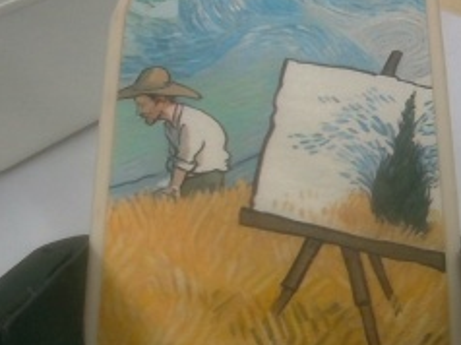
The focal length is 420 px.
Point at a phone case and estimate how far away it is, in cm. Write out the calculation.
Pixel: (276, 316)
Edge pixels: (93, 216), (456, 216)
Size in the image = 456 − 93 = 363 px
Physical size ≈ 6.9 cm
Distance from the camera = focal length × physical size ÷ size in the image = 420 × 6.9 ÷ 363 = 8.0 cm
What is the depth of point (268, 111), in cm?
8.2
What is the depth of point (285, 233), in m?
0.08
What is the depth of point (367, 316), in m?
0.08
